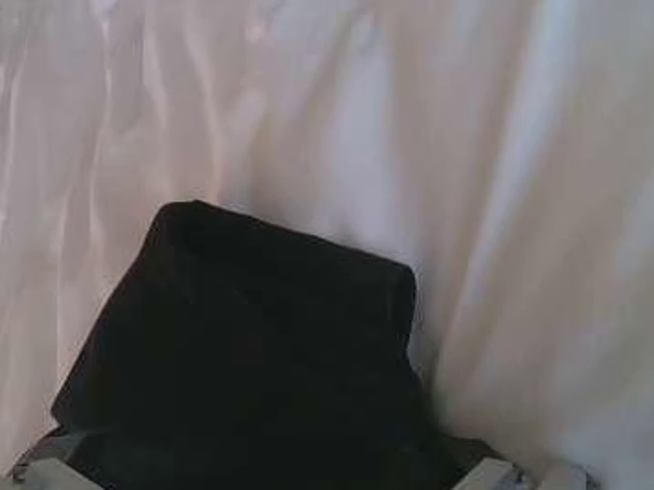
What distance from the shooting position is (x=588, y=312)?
160mm

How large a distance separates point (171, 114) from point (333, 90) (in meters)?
0.12

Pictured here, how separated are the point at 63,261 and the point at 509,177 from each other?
286mm

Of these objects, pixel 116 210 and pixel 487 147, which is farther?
pixel 116 210

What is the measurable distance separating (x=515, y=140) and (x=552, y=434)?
0.07 m

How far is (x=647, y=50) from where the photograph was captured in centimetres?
16.8

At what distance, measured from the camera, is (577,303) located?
0.533 feet

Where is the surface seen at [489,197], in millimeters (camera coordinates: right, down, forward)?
(40, -12, 187)

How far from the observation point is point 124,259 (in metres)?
0.33

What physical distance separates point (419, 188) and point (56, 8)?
0.54 meters

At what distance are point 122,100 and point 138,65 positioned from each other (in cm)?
2.2

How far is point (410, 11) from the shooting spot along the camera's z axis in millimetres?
228

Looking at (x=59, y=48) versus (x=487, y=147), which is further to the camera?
(x=59, y=48)

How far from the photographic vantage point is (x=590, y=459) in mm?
152

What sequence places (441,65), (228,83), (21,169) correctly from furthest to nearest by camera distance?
(21,169) → (228,83) → (441,65)

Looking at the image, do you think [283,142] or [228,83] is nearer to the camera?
[283,142]

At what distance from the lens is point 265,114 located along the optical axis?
0.27 metres

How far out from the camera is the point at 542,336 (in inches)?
6.54

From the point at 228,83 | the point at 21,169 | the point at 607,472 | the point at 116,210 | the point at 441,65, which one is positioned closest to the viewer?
the point at 607,472

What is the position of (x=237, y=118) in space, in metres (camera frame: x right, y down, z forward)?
(-0.036, -0.050, 0.286)

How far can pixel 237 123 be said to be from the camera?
0.28 metres

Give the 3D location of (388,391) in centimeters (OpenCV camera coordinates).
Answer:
(1.6, 3.8, 19.0)

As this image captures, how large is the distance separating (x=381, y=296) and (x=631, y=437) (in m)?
0.07
